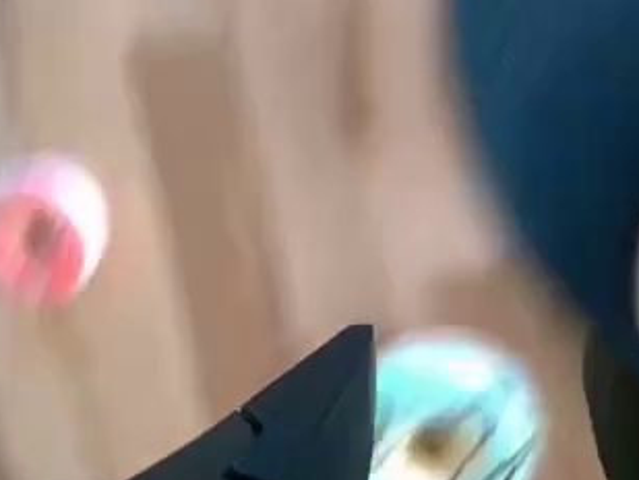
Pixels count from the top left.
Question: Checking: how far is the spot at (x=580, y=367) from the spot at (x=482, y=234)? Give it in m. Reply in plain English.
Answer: Approximately 0.070 m.

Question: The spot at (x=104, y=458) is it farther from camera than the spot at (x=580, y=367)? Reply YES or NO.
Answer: YES

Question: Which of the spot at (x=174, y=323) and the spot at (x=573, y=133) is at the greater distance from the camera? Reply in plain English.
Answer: The spot at (x=174, y=323), it's more distant.

